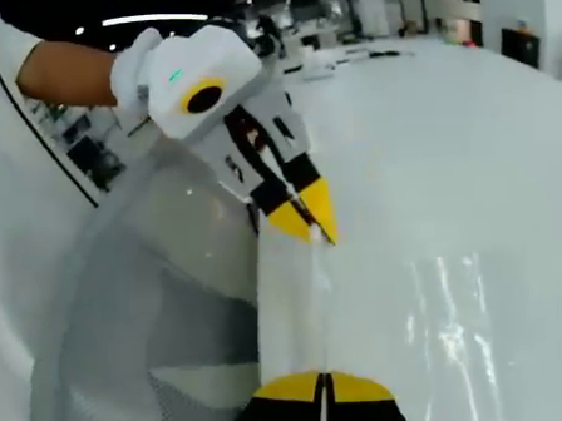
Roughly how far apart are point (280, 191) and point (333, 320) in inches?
4.75

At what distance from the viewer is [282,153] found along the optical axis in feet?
0.62

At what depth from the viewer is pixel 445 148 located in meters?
0.32

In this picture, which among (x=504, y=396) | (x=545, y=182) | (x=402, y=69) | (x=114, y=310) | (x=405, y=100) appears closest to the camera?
(x=504, y=396)

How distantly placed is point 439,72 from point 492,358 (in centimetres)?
68.5

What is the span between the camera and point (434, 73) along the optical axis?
0.54m

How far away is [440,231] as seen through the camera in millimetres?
236

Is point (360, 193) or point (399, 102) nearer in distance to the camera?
point (360, 193)

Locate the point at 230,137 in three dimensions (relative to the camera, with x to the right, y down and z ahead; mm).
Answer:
(-38, -53, 185)

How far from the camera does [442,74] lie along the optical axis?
20.51 inches

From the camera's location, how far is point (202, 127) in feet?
0.55

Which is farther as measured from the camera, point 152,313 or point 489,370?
point 152,313

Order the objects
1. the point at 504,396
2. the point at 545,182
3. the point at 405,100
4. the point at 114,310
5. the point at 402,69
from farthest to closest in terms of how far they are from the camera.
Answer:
1. the point at 402,69
2. the point at 405,100
3. the point at 114,310
4. the point at 545,182
5. the point at 504,396

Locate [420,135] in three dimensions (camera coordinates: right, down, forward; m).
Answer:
(0.211, -0.121, 0.358)

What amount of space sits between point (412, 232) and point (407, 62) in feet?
2.17

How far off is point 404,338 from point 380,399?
0.13 m

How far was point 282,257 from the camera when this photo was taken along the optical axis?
0.28 m

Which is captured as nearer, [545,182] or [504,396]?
[504,396]

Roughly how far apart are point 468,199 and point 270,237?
0.24 metres

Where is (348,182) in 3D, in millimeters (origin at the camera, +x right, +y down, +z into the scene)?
(86, -37, 334)

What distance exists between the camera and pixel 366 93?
1.713 feet

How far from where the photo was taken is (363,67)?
678 mm

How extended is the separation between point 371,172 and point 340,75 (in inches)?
18.41
